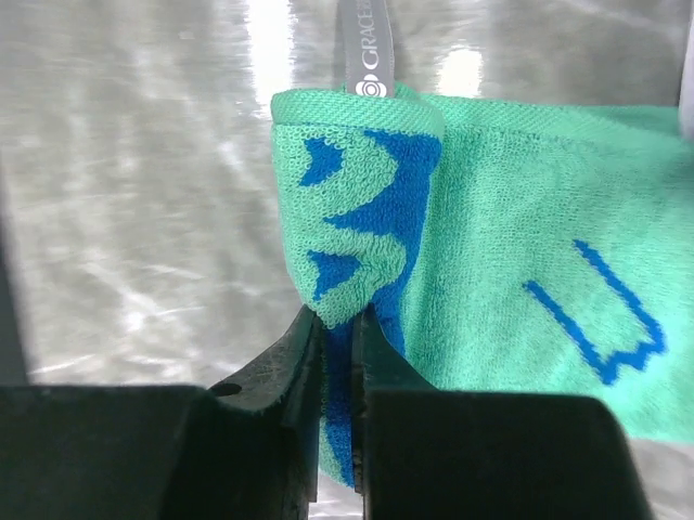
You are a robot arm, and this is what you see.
The distance between the lens and the spot at <418, 130> is 112 millimetres.
The distance between the lens and the spot at <545, 171> is 146 millimetres.
In this image, the depth of the spot at <495, 96> is roughly 145 millimetres.
The spot at <564, 49> is at a depth of 140 millimetres.
In this image, the depth of the spot at <97, 464> is roughly 30 millimetres.
